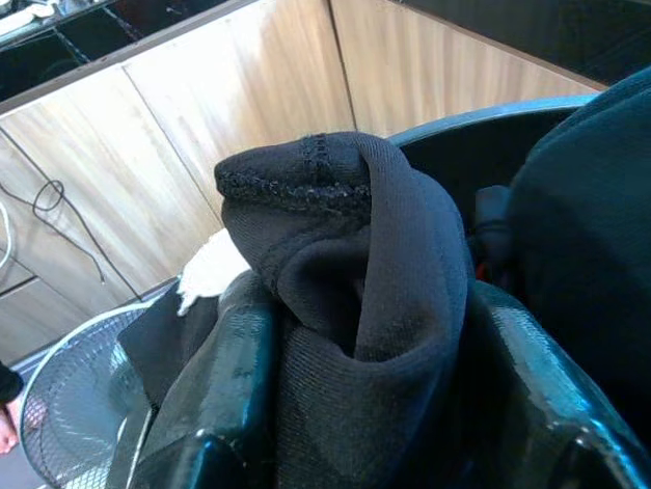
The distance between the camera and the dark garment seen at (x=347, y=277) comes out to 2.9 in.
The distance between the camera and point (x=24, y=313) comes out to 41.4 in.
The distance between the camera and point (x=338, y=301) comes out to 2.9 in.
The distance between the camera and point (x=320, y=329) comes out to 2.7 in.
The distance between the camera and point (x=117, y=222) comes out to 38.6 in.
